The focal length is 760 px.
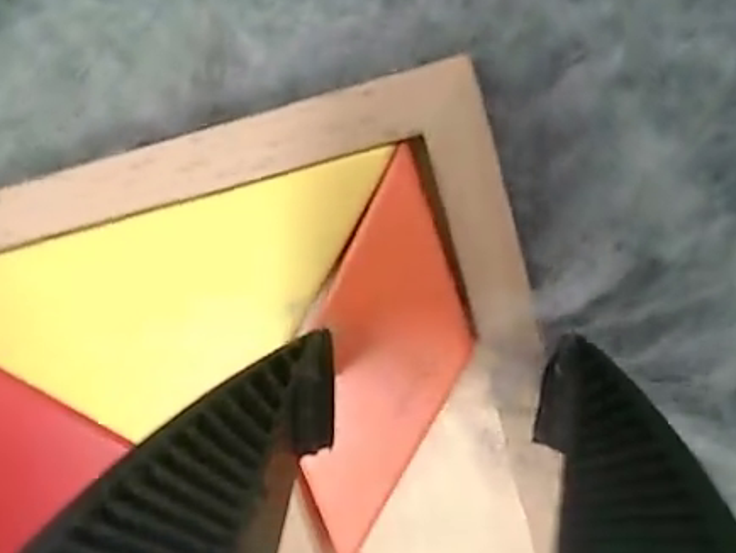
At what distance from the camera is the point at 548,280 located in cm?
12.7

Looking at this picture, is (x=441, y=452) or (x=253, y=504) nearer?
(x=253, y=504)

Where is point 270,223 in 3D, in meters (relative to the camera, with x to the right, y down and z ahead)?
(-0.016, -0.009, 0.124)

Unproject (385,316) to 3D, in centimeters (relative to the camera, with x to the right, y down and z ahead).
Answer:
(0.3, 0.7, 12.6)

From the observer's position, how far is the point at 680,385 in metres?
0.13

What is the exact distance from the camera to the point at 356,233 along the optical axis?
122 millimetres

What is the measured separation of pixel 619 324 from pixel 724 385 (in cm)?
2.0

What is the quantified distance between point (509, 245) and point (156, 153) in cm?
5.9

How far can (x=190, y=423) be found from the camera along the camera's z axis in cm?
10.1

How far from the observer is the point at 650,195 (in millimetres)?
120

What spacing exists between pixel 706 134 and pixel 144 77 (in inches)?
3.63

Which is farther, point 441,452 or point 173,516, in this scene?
point 441,452

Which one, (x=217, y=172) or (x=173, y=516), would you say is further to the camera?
(x=217, y=172)

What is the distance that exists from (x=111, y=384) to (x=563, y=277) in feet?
0.26

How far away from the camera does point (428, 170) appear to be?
118 mm

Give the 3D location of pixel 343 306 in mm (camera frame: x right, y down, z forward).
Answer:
(-4, 5, 126)

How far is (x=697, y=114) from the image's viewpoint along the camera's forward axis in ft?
0.38

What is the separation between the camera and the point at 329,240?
123 millimetres

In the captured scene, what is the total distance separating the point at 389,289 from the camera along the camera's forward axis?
0.407 feet

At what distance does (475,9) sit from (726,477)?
0.292ft

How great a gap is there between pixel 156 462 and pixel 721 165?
93 mm
